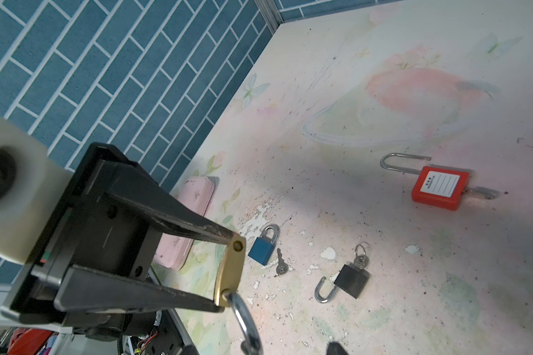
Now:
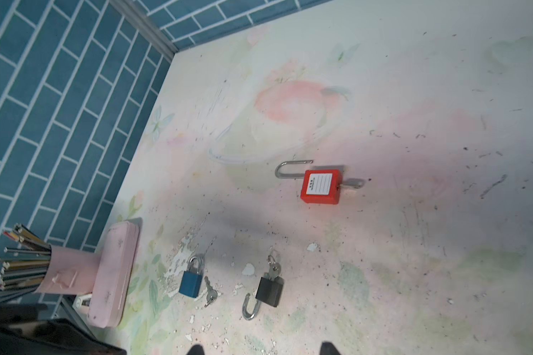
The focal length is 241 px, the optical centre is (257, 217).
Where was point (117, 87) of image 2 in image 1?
[220, 47]
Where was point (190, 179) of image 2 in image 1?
[276, 151]
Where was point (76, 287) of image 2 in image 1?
hidden
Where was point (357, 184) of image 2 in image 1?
[490, 194]
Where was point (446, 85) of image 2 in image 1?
out of view
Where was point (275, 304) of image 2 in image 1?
[355, 296]
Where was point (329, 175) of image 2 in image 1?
[456, 177]
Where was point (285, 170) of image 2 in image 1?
[392, 162]
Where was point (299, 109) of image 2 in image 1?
[424, 100]
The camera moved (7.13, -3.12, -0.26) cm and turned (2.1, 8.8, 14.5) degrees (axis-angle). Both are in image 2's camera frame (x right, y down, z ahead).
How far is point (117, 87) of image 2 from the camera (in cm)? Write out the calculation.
Same point in image 1: (220, 47)
Lens distortion: small, but non-square pixels can throw off triangulation
Depth by eye ≈ 66.0 cm
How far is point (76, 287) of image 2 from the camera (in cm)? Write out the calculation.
Same point in image 1: hidden, so can't triangulate
Depth by eye ≈ 51.1 cm
